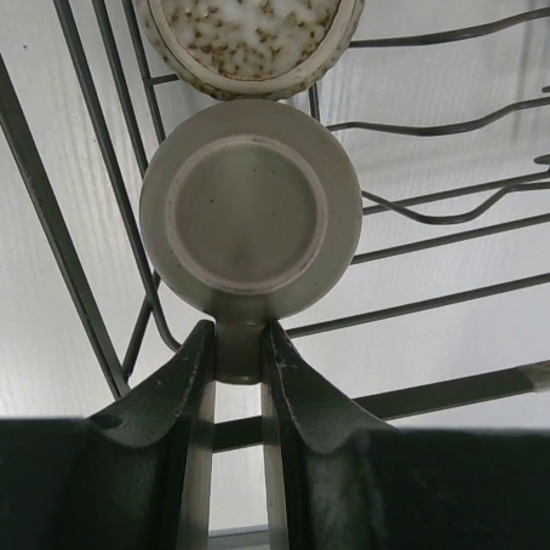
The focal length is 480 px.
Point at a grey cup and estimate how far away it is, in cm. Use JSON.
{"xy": [250, 199], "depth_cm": 11.7}
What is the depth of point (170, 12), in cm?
11.6
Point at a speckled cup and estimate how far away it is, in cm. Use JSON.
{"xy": [250, 11], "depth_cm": 11.5}
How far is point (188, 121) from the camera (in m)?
0.116
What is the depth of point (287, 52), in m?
0.118
